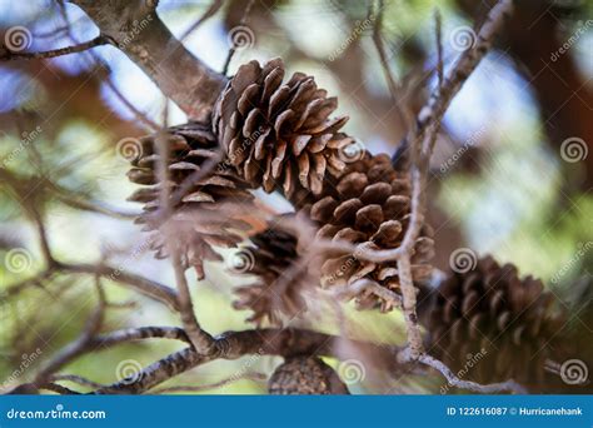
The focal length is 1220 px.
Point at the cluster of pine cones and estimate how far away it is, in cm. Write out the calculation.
Position in the image: (335, 209)
Endpoints: (167, 130), (553, 356)
Span in the image = √((553 − 167)² + (356 − 130)²) = 447 px
Real span ≈ 22.6 cm
Distance = focal length × real span ÷ span in the image = 1220 × 22.6 ÷ 447 = 61.7 cm
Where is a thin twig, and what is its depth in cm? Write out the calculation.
Position in the image: (464, 383)
Endpoints: (399, 356), (524, 393)
Span in the image = √((524 − 399)² + (393 − 356)²) = 130 px
Real span ≈ 6.8 cm
Distance = focal length × real span ÷ span in the image = 1220 × 6.8 ÷ 130 = 63.8 cm
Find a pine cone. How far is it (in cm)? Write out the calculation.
Position in the image: (193, 199)
Endpoints: (167, 130), (213, 259)
Span in the image = √((213 − 167)² + (259 − 130)²) = 137 px
Real span ≈ 6.9 cm
Distance = focal length × real span ÷ span in the image = 1220 × 6.9 ÷ 137 = 61.4 cm
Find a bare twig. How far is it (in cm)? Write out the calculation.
Position in the image: (245, 348)
Endpoints: (98, 391), (398, 348)
Span in the image = √((398 − 98)² + (391 − 348)²) = 303 px
Real span ≈ 15.9 cm
Distance = focal length × real span ÷ span in the image = 1220 × 15.9 ÷ 303 = 64.0 cm
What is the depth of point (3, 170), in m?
0.64
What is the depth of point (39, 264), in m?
0.64
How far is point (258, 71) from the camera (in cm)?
60.2
